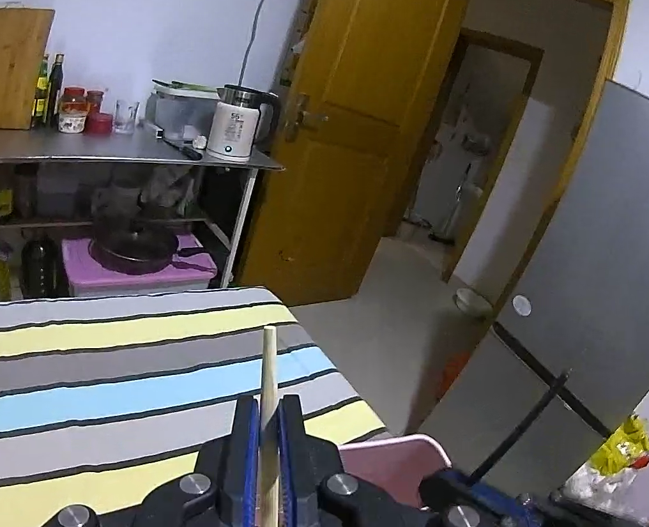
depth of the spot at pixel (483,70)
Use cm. 301.6 centimetres
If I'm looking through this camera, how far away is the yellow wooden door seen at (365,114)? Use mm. 1567 millimetres
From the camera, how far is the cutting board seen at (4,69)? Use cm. 85.2 centimetres
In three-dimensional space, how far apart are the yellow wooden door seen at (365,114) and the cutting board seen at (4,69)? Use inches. 54.7 inches
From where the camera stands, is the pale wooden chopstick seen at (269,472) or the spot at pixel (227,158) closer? the pale wooden chopstick seen at (269,472)
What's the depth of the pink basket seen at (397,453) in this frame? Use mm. 243 millimetres
